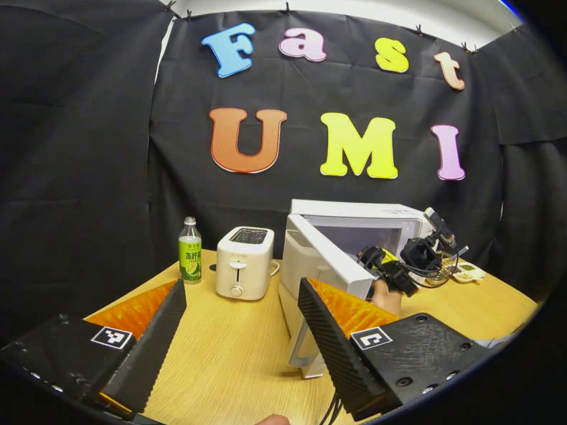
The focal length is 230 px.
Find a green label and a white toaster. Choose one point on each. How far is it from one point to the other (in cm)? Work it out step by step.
Green label: at (190, 248), depth: about 51.5 cm
White toaster: at (244, 246), depth: about 48.5 cm
Difference across the image: about 13.1 cm
Depth difference = 51.5 - 48.5 = 3.0 cm
Straight-line distance = sqrt(difference across the image^2 + depth difference^2) = sqrt(13.1^2 + 3.0^2) = 13.4 cm
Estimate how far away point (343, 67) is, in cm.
86.4
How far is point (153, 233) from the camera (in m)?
0.916
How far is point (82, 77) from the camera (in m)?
0.557
